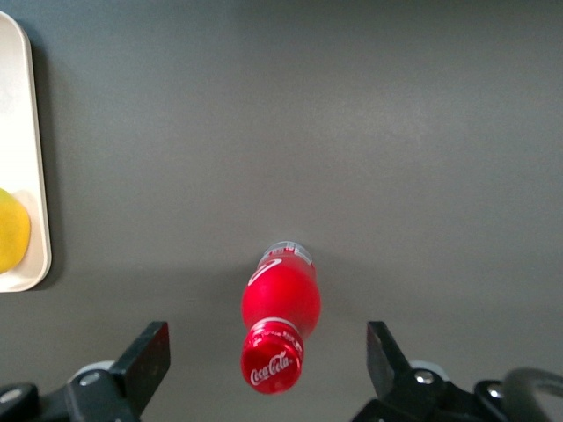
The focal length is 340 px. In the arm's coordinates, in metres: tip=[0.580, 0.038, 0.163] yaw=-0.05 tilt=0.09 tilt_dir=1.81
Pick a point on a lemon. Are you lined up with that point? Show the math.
Lemon: at (14, 219)
Spot straight below the gripper: (264, 327)
Offset right in the picture ≈ -0.235 m
Offset up in the picture ≈ 0.043 m
Picture right, in the arm's axes = (cos(yaw), sin(yaw)) = (cos(-0.05), sin(-0.05)) = (0.999, -0.050)
Picture up, in the arm's axes = (-sin(yaw), cos(yaw)) = (0.050, 0.999)
Move = offset right × picture right + offset up × picture up = -0.235 × (0.999, -0.050) + 0.043 × (0.050, 0.999) = (-0.233, 0.055) m
Target = tip + move = (0.580, 0.038) + (-0.233, 0.055) = (0.347, 0.093) m
Length of the move = √((-0.233)² + 0.055²) = 0.239 m
Lined up (within 0.02 m)? 0.239 ≥ 0.02, so no
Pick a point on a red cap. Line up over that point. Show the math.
Red cap: at (273, 347)
Spot straight below the gripper: (264, 327)
Offset right in the picture ≈ 0.005 m
Offset up in the picture ≈ -0.002 m
Picture right, in the arm's axes = (cos(yaw), sin(yaw)) = (cos(-0.05), sin(-0.05)) = (0.999, -0.050)
Picture up, in the arm's axes = (-sin(yaw), cos(yaw)) = (0.050, 0.999)
Move = offset right × picture right + offset up × picture up = 0.005 × (0.999, -0.050) + (-0.002) × (0.050, 0.999) = (0.005, -0.002) m
Target = tip + move = (0.580, 0.038) + (0.005, -0.002) = (0.585, 0.036) m
Length of the move = √(0.005² + (-0.002)²) = 0.005 m
Lined up already (within 0.02 m)? 0.005 < 0.02, so yes
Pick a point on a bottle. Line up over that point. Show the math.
Bottle: at (280, 296)
Spot straight below the gripper: (264, 327)
Offset right in the picture ≈ 0.007 m
Offset up in the picture ≈ 0.005 m
Picture right, in the arm's axes = (cos(yaw), sin(yaw)) = (cos(-0.05), sin(-0.05)) = (0.999, -0.050)
Picture up, in the arm's axes = (-sin(yaw), cos(yaw)) = (0.050, 0.999)
Move = offset right × picture right + offset up × picture up = 0.007 × (0.999, -0.050) + 0.005 × (0.050, 0.999) = (0.007, 0.005) m
Target = tip + move = (0.580, 0.038) + (0.007, 0.005) = (0.587, 0.043) m
Length of the move = √(0.007² + 0.005²) = 0.009 m
Lined up already (within 0.02 m)? 0.009 < 0.02, so yes
